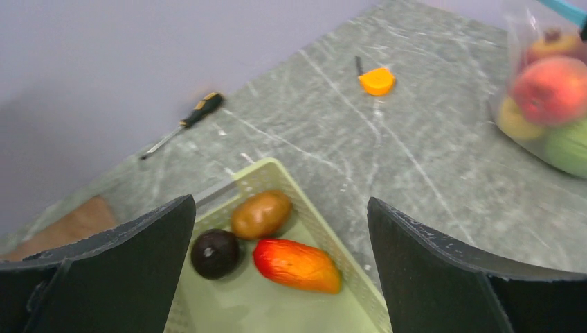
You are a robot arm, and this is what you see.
For this image, determine the depth of pixel (212, 237).
A: 37 inches
B: 24 inches
C: 15 inches
D: 10 inches
Answer: C
Depth reading at pixel (248, 187)?
A: 17 inches
B: 32 inches
Answer: A
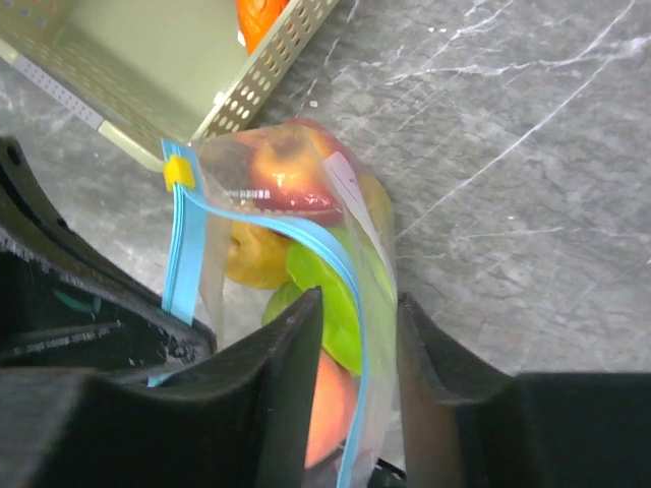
For this image, determine the depth of pixel (99, 297).
A: 1 inch
B: 7 inches
C: 2 inches
D: 4 inches
Answer: B
Depth reading at pixel (633, 268)?
A: 7 inches
B: 14 inches
Answer: B
